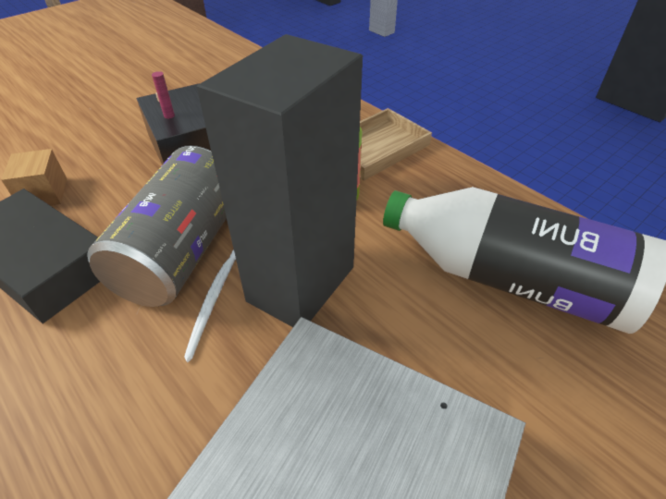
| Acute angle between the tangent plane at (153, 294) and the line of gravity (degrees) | 0° |
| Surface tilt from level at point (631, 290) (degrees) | 55° |
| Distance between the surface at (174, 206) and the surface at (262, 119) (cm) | 14.6 centimeters |
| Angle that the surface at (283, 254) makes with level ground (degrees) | 90° |
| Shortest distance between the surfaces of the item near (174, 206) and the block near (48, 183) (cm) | 10.4 centimeters |
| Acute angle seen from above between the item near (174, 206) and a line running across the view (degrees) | 75° |
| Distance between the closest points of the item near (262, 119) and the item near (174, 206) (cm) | 3.9 centimeters |
